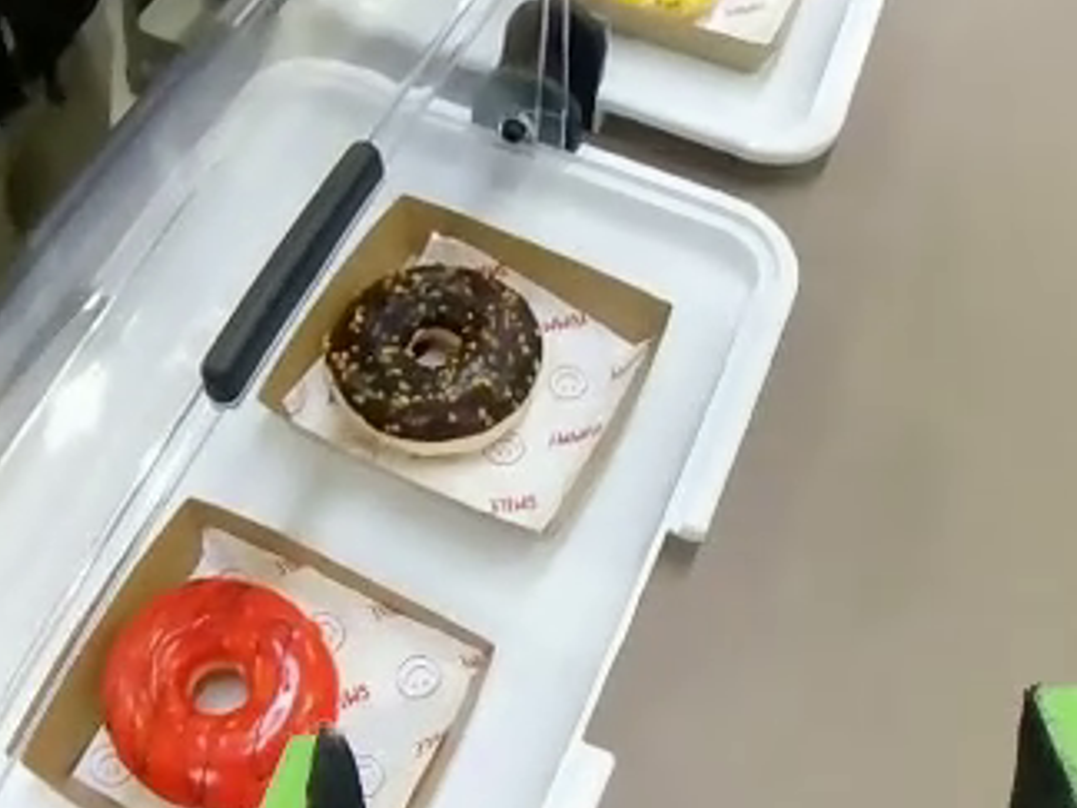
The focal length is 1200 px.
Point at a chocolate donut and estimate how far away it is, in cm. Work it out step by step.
Pixel: (433, 354)
Endpoints: (375, 434), (497, 281)
Size in the image = √((497 - 375)² + (434 - 281)²) = 196 px
Real size ≈ 8.9 cm
Depth = focal length · real size / size in the image = 1200 · 8.9 / 196 = 54.5 cm
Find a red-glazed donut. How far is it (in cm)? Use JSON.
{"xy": [197, 759], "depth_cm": 41.1}
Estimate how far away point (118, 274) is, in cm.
36.9
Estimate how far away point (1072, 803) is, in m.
0.107
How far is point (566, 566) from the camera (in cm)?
50.2
